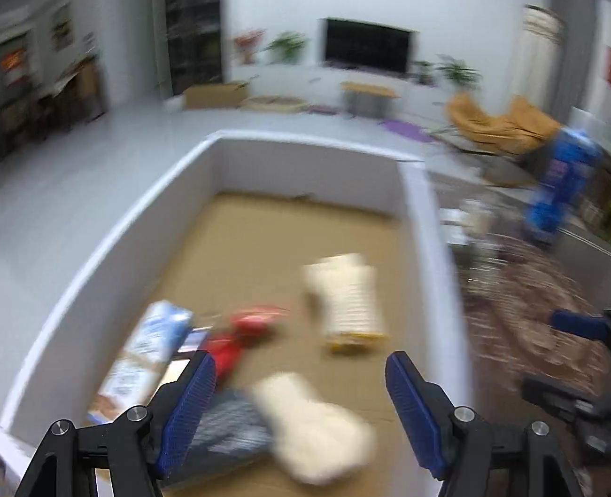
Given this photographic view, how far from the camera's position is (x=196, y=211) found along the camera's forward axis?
0.41 meters

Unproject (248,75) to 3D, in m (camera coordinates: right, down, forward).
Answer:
(-0.582, -1.847, 2.629)

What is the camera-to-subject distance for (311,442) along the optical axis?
179 mm

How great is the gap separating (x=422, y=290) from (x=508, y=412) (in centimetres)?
19.3

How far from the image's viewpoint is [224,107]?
8.530 feet

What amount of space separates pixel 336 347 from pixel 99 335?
243 mm

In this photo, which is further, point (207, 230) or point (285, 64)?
point (285, 64)

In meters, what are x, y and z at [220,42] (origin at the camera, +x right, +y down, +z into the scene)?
(-0.923, -2.363, 2.554)

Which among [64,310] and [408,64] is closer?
[64,310]

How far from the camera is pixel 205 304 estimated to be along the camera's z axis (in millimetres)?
312

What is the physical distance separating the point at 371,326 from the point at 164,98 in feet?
13.39

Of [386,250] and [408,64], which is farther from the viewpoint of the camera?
[408,64]

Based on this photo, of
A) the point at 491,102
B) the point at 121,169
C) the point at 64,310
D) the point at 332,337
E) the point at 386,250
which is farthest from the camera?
the point at 491,102

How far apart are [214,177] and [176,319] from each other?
0.888 ft

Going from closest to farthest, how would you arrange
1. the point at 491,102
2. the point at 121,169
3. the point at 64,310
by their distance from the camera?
the point at 64,310
the point at 121,169
the point at 491,102

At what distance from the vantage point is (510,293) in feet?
1.17

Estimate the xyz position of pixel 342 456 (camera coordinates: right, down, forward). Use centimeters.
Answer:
(2.9, 15.1, 17.2)

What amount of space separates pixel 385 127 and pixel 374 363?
103.53 inches

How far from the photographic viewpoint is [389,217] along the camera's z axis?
1.494 feet

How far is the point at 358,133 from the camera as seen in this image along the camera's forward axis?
2287 millimetres

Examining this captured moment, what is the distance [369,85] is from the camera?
245.6 centimetres

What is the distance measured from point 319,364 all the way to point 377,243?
205 millimetres

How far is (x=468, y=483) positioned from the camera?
0.133ft
